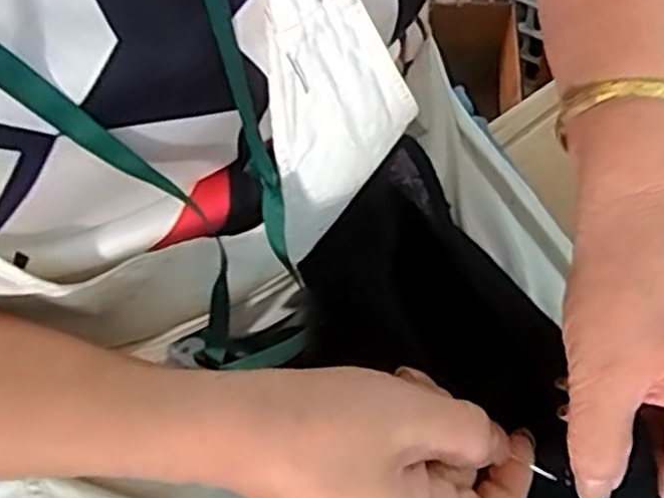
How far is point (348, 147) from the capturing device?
11.76 inches

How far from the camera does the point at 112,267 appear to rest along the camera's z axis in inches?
12.58

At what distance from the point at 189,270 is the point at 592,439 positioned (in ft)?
0.595

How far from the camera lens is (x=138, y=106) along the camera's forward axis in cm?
25.3

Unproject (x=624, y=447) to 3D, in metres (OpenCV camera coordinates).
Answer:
(0.109, 0.074, 0.272)

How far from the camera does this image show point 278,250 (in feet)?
1.010

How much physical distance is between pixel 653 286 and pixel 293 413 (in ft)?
0.446

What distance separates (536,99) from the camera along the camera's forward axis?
64.0 centimetres

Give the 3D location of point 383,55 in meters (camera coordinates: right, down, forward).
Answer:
(0.019, -0.067, 0.271)

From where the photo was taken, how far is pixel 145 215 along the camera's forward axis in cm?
31.5

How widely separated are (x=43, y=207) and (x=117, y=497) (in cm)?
15.6

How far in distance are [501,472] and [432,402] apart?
5.2 centimetres

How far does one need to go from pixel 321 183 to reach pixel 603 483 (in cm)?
16.1

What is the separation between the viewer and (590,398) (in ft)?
0.875

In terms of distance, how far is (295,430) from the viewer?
27.3cm

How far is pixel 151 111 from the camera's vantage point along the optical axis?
0.836 ft

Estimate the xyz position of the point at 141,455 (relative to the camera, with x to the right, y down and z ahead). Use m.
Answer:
(-0.065, 0.073, 0.284)
